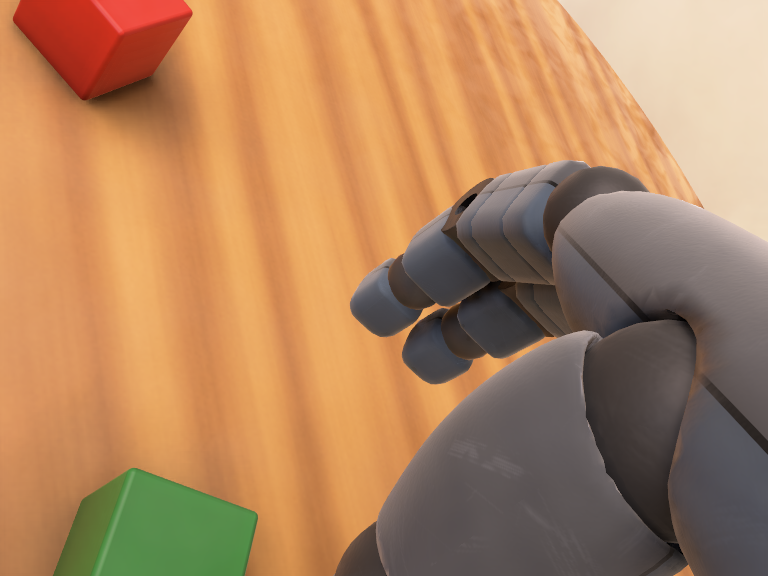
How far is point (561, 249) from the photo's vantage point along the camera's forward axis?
10.1 centimetres

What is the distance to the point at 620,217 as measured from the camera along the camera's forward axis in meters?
0.10

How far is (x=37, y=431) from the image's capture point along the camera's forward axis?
0.22m

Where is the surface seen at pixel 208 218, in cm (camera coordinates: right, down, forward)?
(-7.5, -3.0, 30.3)

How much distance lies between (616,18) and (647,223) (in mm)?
1110

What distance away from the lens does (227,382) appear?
0.895ft

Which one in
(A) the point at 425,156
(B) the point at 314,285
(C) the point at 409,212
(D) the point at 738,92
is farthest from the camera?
(D) the point at 738,92

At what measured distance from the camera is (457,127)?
475 millimetres

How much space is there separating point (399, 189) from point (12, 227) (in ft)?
0.69

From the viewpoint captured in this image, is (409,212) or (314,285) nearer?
(314,285)

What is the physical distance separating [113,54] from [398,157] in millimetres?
184

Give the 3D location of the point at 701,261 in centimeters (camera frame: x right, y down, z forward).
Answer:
(3.5, -0.3, 7.7)

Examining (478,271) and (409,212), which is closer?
(478,271)

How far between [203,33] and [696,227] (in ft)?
1.05

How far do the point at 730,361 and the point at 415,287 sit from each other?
4.27 inches

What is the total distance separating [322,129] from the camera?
1.247 ft

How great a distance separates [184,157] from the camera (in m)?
0.31

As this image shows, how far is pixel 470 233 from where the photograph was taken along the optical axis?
14.4 cm

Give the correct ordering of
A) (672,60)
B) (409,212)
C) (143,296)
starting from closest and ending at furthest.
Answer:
(143,296) < (409,212) < (672,60)

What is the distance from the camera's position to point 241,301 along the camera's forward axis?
294 millimetres

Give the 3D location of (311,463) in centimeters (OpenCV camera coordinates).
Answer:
(-2.9, 6.9, 28.1)

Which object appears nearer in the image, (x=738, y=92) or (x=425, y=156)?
(x=425, y=156)

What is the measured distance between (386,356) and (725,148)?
79.4 centimetres
